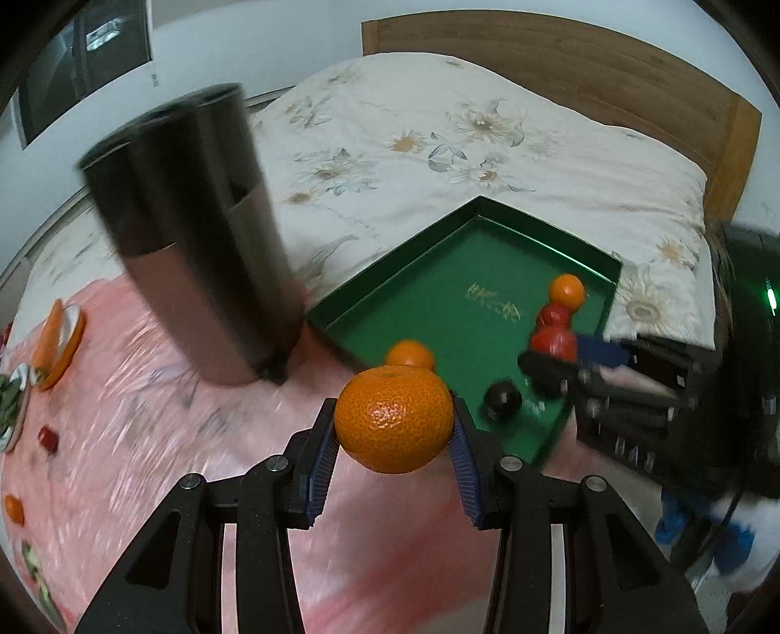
Would the tall dark cylinder near <195, 239> be on the right or left hand side of a person facing the camera head-on?
Answer:
right
If depth is the z coordinate along the optical axis, pointing away from the lens, is the depth of the dark round fruit near <502, 401> higher than that of the large orange mandarin near <394, 420>?
Answer:
yes
With focus locked on the large orange mandarin near <394, 420>, does the dark round fruit near <502, 401> sit behind the focus or in front of the focus?
Answer:
behind the focus
If this photo were rotated 180 degrees, which would then sit nearer the top edge, the large orange mandarin near <394, 420> or the tall dark cylinder near <195, 239>?
Answer:
the large orange mandarin
Wiping the photo from its left edge toward its right edge, which gets reached sooner, the tall dark cylinder near <195, 239> or the dark round fruit near <502, 401>?
Answer:
the tall dark cylinder
